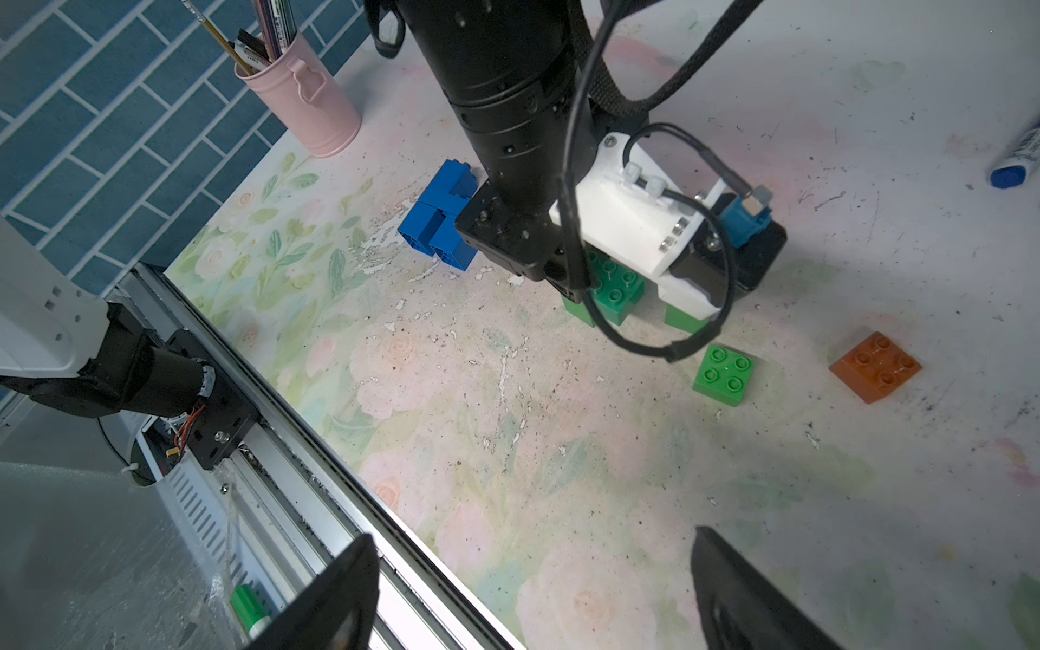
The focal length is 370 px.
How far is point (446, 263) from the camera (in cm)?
39.4
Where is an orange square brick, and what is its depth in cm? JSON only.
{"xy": [875, 369], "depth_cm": 23.7}
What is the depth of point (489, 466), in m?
0.304
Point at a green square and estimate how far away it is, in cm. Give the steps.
Pixel: (723, 375)
Opposite edges: (714, 398), (734, 351)
Apparent size = sqrt((734 - 714)^2 + (398 - 351)^2) = 51 px
Physical size: about 3.5 cm
Depth = focal length * physical size / apparent size = 370 * 3.5 / 51 = 25.4 cm
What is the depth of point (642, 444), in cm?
27.6
